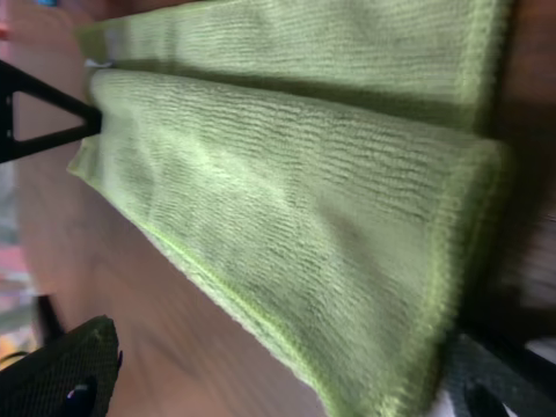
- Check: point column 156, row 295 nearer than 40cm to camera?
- yes
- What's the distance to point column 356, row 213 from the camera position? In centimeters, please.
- around 10.4cm
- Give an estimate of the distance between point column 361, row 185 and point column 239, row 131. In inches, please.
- around 2.2in
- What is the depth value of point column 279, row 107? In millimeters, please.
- around 123mm
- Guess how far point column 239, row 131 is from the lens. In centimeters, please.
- around 13.8cm
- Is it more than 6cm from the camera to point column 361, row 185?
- yes
